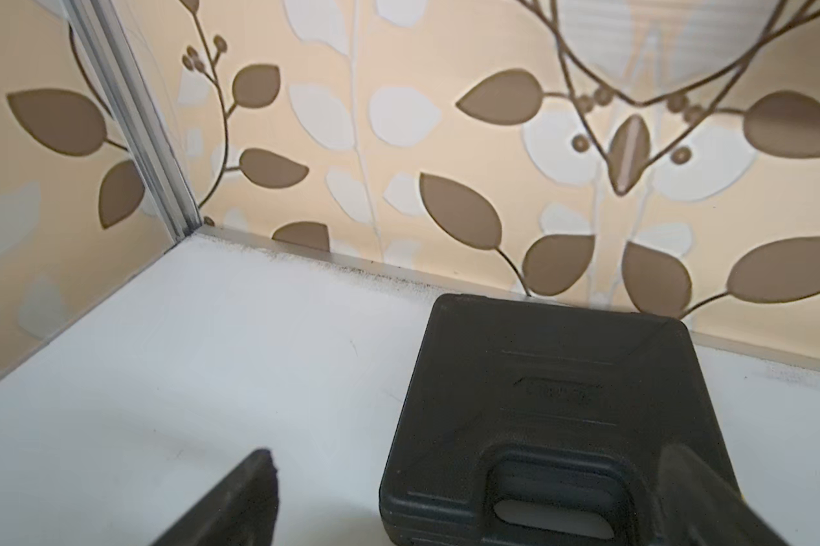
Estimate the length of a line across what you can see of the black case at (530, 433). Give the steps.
Real span ≈ 22.5 cm
Edges: (402, 410), (732, 470)
Span in the image = √((732 − 402)² + (470 − 410)²) = 335 px
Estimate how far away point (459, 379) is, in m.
0.345
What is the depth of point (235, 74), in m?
0.488
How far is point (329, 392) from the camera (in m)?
0.416
